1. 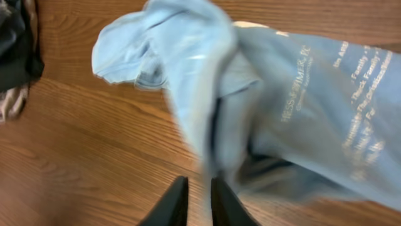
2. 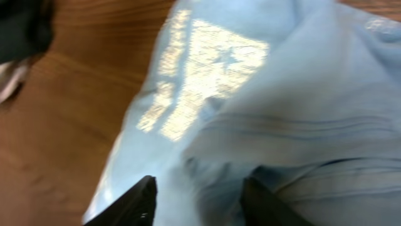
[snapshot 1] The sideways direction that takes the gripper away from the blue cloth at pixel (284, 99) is left.
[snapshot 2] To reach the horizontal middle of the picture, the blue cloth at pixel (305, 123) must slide left.
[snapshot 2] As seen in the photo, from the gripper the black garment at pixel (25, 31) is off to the left.
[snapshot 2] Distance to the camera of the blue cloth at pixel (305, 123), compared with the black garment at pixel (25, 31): closer.
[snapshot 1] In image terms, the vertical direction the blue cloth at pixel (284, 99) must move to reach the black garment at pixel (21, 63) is up.
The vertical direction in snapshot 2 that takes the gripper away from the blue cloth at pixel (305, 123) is down.
